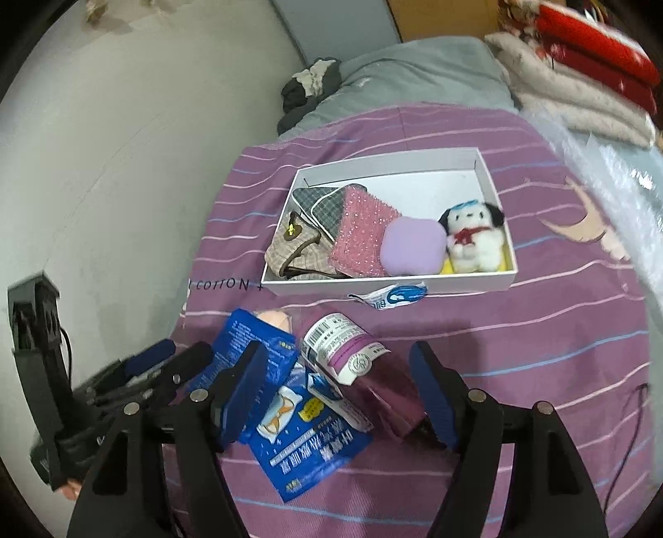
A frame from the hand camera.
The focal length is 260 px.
- Give a pixel on the lilac cushion, and its distance along the optical axis in inches.
- (412,248), 9 inches
- Point to a white label.
- (356,372)
- Point to a purple striped bedsheet, then give the depth in inches.
- (517,352), 7 inches
